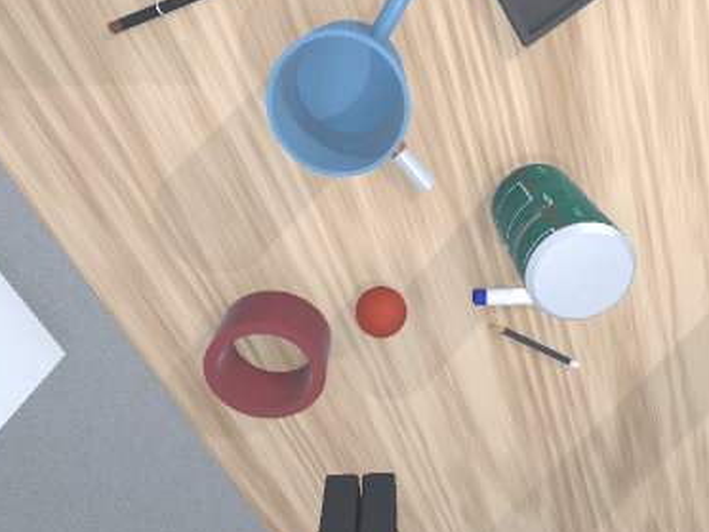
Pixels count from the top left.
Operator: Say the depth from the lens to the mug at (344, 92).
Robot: About 37.3 cm.
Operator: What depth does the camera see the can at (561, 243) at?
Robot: About 28.9 cm.
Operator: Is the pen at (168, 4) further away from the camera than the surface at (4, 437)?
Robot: Nope.
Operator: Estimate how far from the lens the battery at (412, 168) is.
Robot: About 38.5 cm.
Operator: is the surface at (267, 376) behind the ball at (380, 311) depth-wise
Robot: Yep.
